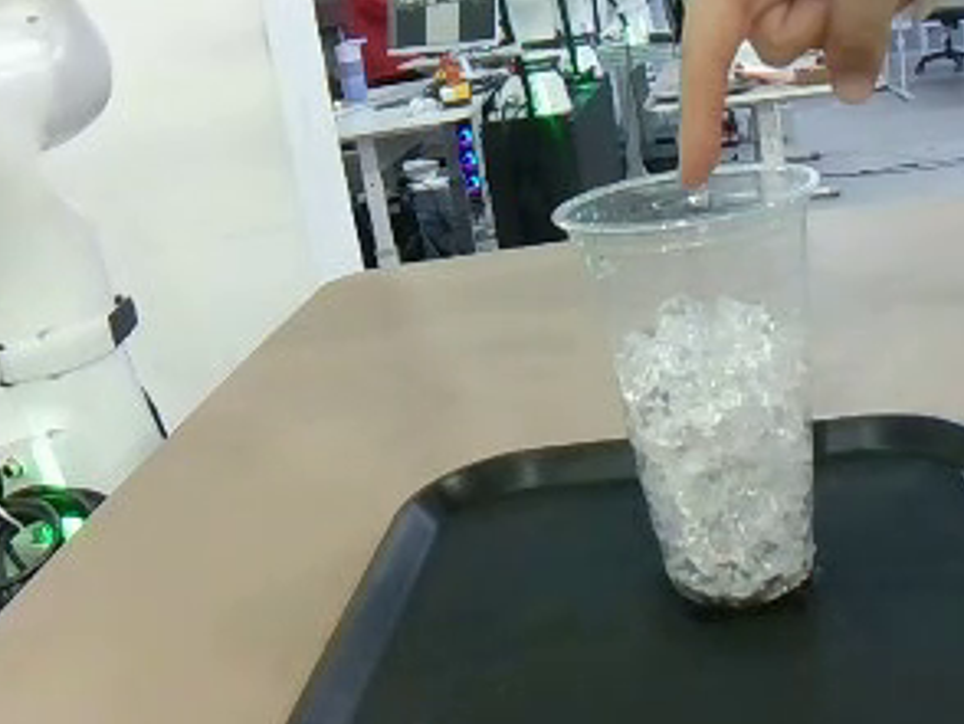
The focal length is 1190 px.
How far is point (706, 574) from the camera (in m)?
0.405
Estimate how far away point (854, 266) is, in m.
0.760
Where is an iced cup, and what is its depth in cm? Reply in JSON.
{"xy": [700, 270], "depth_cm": 36.3}
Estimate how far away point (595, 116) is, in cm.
309.2
